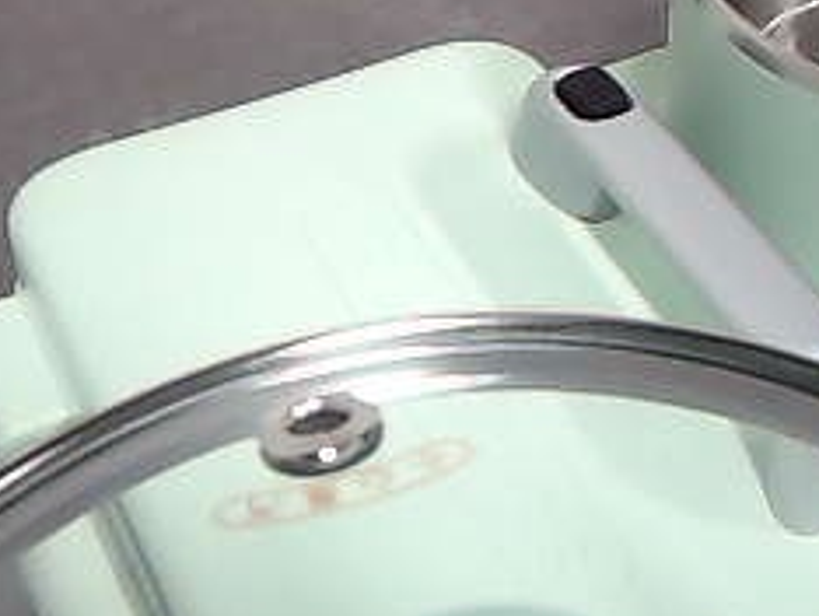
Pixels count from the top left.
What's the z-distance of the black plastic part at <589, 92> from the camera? Around 40.2 cm.
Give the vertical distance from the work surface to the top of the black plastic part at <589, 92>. Around 12.8 cm.
